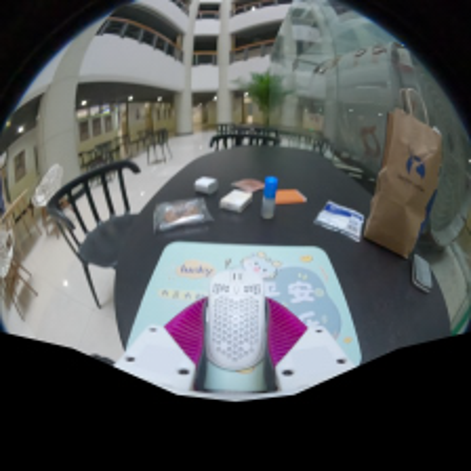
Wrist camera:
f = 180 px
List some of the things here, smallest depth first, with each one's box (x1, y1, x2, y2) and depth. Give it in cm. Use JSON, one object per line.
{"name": "light blue mouse pad", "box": [128, 242, 362, 391], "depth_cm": 23.8}
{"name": "blue capped bottle", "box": [261, 177, 278, 219], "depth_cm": 32.9}
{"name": "clear plastic package", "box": [153, 198, 214, 231], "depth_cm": 34.6}
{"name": "blue and white packet", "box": [313, 202, 364, 242], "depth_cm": 36.9}
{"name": "white box", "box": [219, 189, 252, 212], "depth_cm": 38.7}
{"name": "orange card", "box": [275, 189, 307, 204], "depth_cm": 44.4}
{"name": "white box", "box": [193, 177, 219, 193], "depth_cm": 44.5}
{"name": "black chair", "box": [46, 160, 141, 307], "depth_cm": 73.2}

